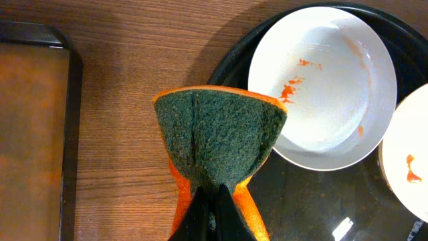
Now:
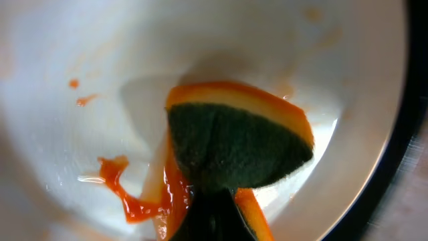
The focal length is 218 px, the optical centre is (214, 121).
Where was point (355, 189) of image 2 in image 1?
out of view
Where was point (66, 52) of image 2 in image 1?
[336, 155]
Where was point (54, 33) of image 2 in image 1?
[337, 149]
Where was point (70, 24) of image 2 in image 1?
[343, 147]
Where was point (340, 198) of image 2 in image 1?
out of view
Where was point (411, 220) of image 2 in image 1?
out of view
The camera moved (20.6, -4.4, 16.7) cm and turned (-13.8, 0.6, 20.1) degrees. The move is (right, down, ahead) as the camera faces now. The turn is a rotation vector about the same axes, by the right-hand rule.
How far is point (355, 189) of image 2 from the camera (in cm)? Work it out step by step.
Match in image 1: out of view, so can't triangulate
Depth by eye ≈ 13.5 cm
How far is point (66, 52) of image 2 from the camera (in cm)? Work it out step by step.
Match in image 1: (336, 155)
Lens distortion: small
Without the rotation = (336, 155) rotated by (13.8, -0.6, -20.1) degrees = (330, 59)
Disparity in x = 330 − 66 = 264 px
Pixels from centre = 330 − 214 = 116 px
Depth = (focal length × move right − pixels from centre × move ahead) / disparity = (218 × 20.6 − 116 × 16.7) / 264 = (4490.8 − 1937.2) / 264 = 2553.6 / 264 = 9.7 cm
